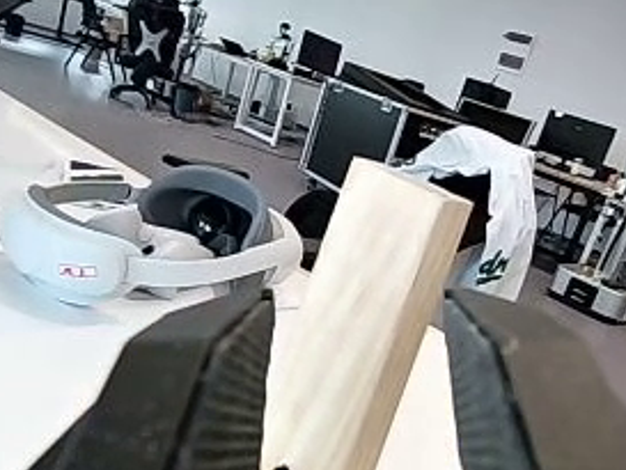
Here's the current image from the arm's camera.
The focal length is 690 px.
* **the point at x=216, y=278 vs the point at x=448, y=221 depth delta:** 45.2 cm
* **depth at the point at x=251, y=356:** 8.8 cm
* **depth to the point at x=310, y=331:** 19.7 cm
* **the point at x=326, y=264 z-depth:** 19.9 cm
